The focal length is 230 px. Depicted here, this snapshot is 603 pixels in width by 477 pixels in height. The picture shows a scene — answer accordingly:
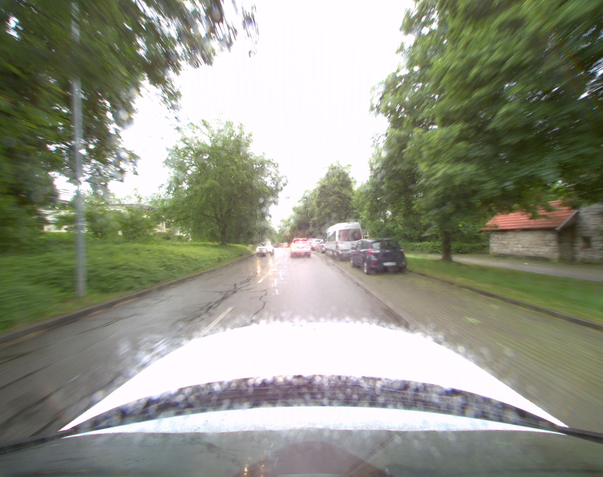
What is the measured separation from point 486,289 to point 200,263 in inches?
477

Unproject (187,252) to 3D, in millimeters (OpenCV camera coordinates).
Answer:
(-6362, 829, 12152)

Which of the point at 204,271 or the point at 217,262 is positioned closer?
the point at 204,271

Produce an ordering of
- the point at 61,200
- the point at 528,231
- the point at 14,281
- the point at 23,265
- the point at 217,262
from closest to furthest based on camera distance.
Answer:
the point at 14,281 < the point at 23,265 < the point at 61,200 < the point at 217,262 < the point at 528,231

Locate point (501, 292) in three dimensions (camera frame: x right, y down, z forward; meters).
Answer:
(4.62, 1.29, 5.34)

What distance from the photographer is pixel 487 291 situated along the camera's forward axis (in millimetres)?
5538

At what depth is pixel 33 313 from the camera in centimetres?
460

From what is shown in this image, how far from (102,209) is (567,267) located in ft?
99.9

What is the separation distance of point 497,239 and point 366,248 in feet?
60.2

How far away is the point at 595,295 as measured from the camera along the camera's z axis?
185 inches

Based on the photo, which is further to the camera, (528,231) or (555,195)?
(528,231)

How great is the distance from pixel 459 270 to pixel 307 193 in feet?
199

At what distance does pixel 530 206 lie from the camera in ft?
37.2

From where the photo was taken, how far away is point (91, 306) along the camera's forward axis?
558 centimetres

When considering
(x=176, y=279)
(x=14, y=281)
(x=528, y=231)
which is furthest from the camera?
(x=528, y=231)

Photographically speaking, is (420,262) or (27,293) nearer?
(27,293)

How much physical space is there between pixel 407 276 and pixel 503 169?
438 centimetres

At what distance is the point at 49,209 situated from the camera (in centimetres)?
1128

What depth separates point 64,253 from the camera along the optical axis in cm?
800

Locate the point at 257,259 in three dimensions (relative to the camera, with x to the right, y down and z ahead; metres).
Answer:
(-4.14, 1.93, 19.39)

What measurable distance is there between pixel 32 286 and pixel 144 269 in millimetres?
3030

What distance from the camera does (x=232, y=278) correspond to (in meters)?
9.63

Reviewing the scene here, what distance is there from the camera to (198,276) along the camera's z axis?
10951 mm
